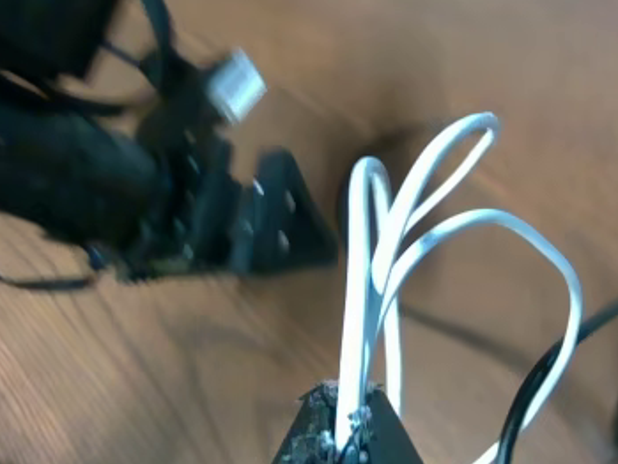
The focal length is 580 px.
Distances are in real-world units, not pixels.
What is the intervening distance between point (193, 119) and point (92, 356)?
9.76 inches

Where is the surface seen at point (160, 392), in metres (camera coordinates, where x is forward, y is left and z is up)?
(0.426, 0.109, -0.118)

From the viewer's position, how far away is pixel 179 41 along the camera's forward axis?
2.115ft

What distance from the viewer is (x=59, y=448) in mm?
430

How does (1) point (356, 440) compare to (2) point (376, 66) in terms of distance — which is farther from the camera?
(2) point (376, 66)

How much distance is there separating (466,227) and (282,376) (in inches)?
6.59

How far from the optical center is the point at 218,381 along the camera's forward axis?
0.414m

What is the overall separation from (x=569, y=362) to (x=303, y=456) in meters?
0.313

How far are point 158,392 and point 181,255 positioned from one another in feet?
0.628

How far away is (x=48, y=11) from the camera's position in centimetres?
22.9

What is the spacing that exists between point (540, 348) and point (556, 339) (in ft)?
0.037

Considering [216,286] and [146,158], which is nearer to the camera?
[146,158]

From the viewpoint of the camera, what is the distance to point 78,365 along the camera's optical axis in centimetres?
46.3

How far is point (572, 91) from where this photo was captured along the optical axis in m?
0.443

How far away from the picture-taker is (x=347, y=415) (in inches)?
3.39

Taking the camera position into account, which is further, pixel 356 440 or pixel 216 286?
pixel 216 286

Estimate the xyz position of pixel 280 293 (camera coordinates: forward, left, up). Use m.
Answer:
(0.435, 0.021, -0.046)

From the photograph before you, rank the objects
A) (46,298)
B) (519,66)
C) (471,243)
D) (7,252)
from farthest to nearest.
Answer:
1. (7,252)
2. (46,298)
3. (519,66)
4. (471,243)

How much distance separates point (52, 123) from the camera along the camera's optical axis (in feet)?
0.797

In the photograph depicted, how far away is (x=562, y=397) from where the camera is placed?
1.095ft

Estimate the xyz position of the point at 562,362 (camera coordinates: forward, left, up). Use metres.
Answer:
(0.334, -0.151, -0.078)

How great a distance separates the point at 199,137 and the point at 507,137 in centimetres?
25.2

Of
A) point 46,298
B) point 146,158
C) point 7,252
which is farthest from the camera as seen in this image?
point 7,252
